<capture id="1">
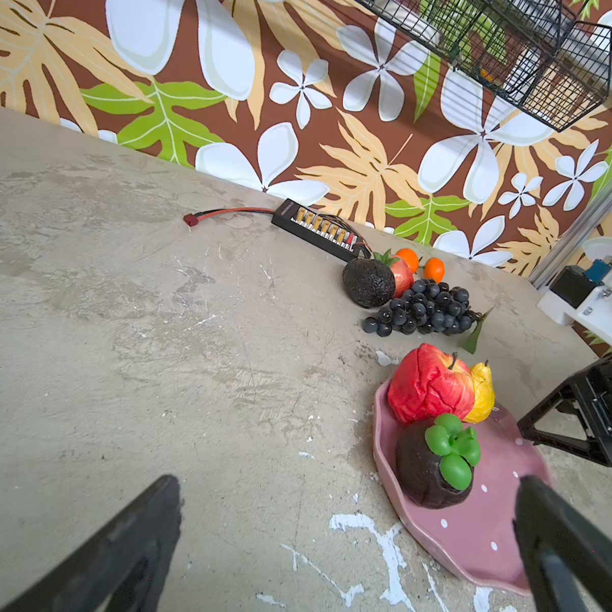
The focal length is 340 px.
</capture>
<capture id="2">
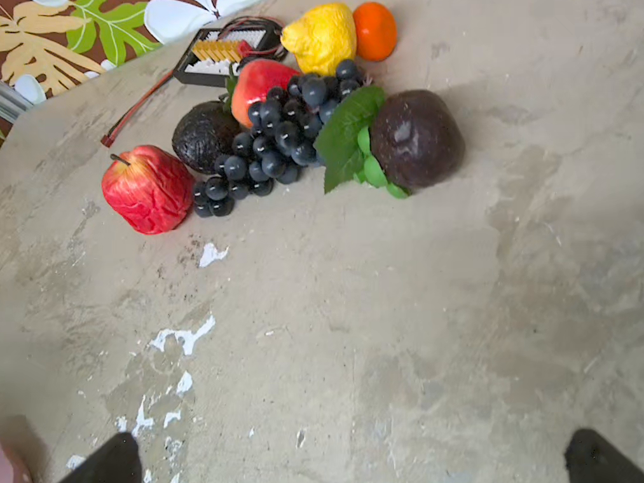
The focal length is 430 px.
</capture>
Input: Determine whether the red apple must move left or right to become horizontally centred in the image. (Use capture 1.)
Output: left
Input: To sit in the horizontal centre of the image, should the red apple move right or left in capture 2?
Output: right
